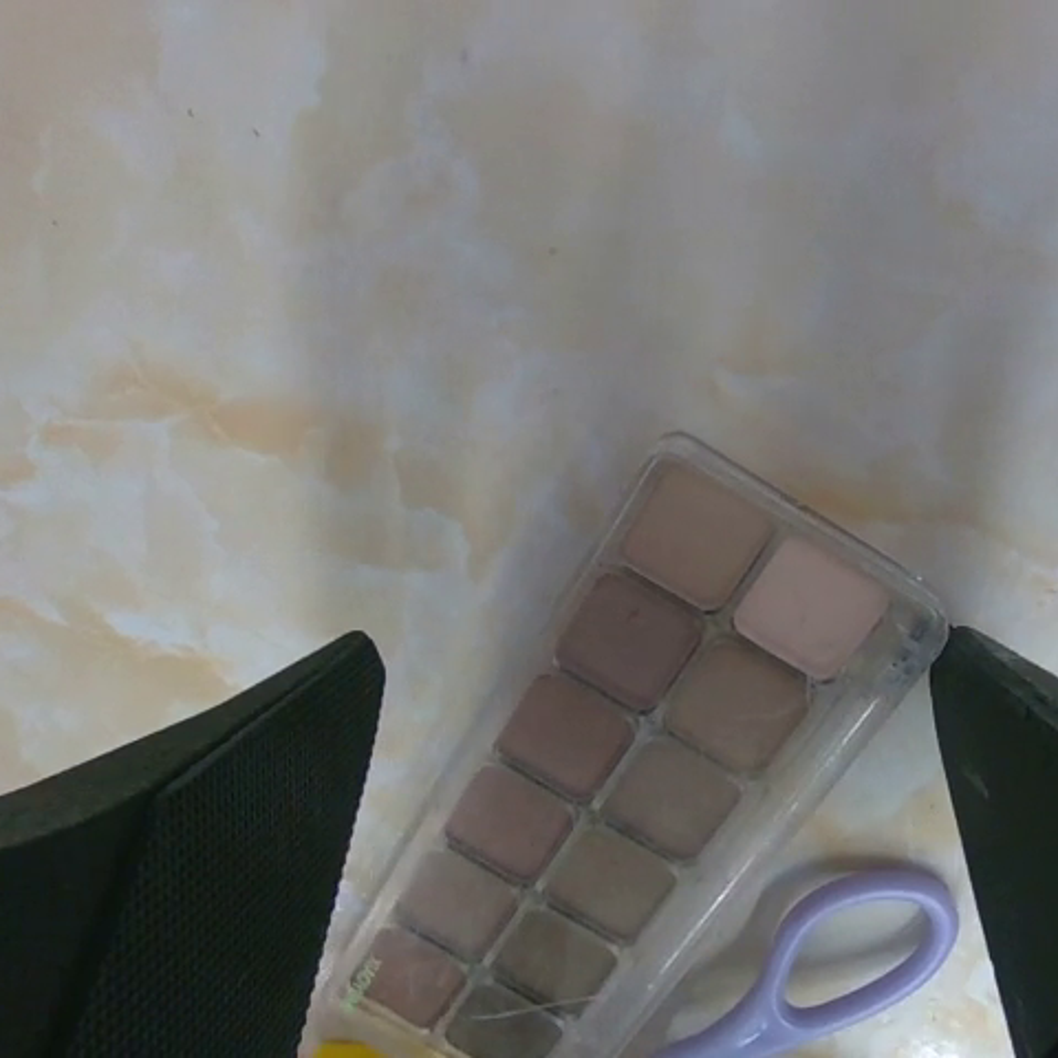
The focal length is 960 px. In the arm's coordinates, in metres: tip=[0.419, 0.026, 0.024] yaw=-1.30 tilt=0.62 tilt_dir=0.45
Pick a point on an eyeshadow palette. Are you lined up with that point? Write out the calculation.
Eyeshadow palette: pixel (739, 644)
Going straight down, the gripper lands at: (661, 633)
Gap right in the image ≈ 0.013 m
Gap up in the image ≈ -0.002 m
Image right, in the arm's axes = (cos(yaw), sin(yaw)) = (cos(-1.30), sin(-1.30)) = (0.267, -0.964)
Image up, in the arm's axes = (-sin(yaw), cos(yaw)) = (0.964, 0.267)
Move = gap right × image right + gap up × image up = 0.013 × (0.267, -0.964) + (-0.002) × (0.964, 0.267) = (0.002, -0.013) m
Goal = tip + move = (0.419, 0.026) + (0.002, -0.013) = (0.421, 0.013) m
Distance to move = √(0.002² + (-0.013)²) = 0.013 m
Lined up (within 0.02 m)? 0.013 < 0.02, so yes
